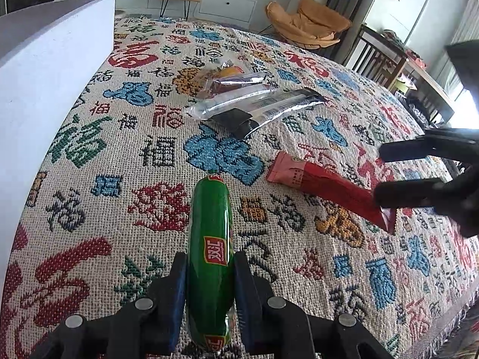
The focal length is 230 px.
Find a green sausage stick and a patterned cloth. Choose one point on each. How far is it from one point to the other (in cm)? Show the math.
Green sausage stick: pixel (208, 242), depth ≈ 11.7 cm
Patterned cloth: pixel (395, 280), depth ≈ 17.7 cm
Gap across the image ≈ 20.7 cm
Depth gap = 17.7 - 11.7 = 6.0 cm
Total distance = √(gap across the image² + depth gap²) = √(20.7² + 6.0²) = 21.6 cm
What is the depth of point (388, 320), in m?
0.15
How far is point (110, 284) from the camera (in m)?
0.13
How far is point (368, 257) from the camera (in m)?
0.18
